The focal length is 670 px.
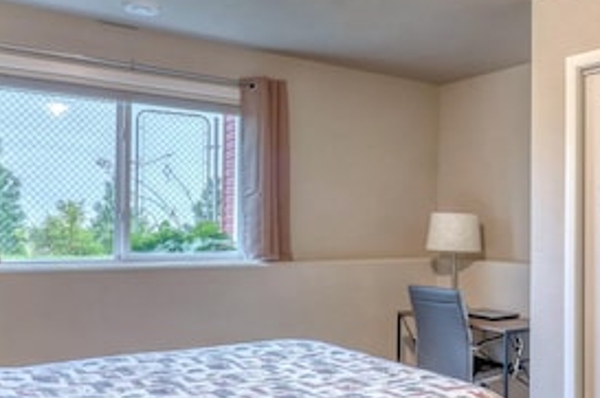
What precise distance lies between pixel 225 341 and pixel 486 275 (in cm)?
177

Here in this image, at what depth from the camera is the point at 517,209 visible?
4262 mm

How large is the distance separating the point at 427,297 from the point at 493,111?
159 cm

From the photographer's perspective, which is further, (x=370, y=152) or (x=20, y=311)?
(x=370, y=152)

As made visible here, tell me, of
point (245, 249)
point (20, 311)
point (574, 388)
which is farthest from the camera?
point (245, 249)

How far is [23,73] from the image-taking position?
12.1ft

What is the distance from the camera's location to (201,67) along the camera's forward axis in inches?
163

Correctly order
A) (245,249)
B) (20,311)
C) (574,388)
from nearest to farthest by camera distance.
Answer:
(574,388) < (20,311) < (245,249)

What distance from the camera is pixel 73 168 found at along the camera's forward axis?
3.86 meters

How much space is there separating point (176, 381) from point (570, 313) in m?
1.64

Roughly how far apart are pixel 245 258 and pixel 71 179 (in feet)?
3.43

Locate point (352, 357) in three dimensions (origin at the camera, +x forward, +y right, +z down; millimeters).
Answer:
(2598, 215, 620)

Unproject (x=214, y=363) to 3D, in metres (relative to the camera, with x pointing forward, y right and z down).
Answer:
(2.56, -0.30, 0.62)

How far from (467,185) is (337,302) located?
4.18ft

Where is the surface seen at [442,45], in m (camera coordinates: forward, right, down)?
(3.89, 0.85, -0.90)

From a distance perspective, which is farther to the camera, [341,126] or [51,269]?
[341,126]

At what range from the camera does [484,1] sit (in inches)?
122

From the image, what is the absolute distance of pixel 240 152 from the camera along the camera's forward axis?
14.0 ft

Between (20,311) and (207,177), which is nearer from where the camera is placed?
(20,311)

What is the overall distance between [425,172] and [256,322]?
5.68 ft

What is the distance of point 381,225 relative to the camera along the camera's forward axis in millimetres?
4725

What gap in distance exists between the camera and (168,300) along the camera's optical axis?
386 cm

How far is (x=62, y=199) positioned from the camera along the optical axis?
382cm
